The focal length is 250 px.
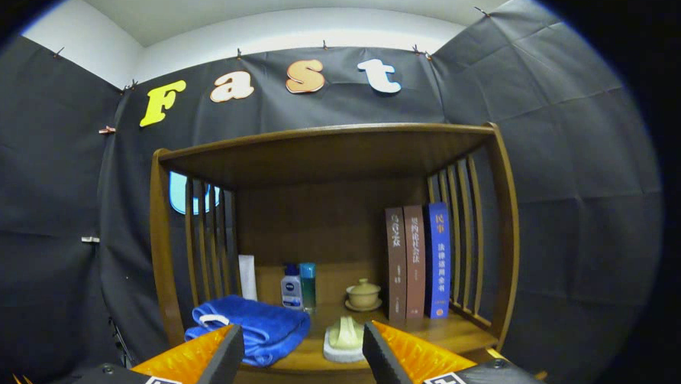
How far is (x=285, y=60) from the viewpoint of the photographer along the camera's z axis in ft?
3.781

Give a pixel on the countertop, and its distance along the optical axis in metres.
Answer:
[306, 359], 0.299 metres

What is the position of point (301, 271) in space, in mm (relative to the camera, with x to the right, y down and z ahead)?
(-90, 217, 568)

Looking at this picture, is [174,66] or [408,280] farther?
[174,66]

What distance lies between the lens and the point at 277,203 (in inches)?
26.52

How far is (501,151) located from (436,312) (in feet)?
1.212

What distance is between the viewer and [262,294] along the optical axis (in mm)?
619

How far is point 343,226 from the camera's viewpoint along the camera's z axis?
0.662 meters

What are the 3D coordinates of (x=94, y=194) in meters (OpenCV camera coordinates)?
(-1.245, -0.050, 0.819)

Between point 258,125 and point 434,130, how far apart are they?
892 mm

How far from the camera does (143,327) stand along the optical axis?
30.53 inches

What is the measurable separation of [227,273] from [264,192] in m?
0.276

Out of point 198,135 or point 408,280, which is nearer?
point 408,280

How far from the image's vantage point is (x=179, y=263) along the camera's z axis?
850 millimetres

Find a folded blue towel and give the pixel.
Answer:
[259,327]

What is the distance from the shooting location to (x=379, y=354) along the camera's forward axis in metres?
0.096

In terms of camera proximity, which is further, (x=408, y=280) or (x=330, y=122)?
(x=330, y=122)

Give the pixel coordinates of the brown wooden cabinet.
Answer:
(499, 245)

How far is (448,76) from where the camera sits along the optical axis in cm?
114.1

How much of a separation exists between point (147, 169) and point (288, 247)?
0.907m
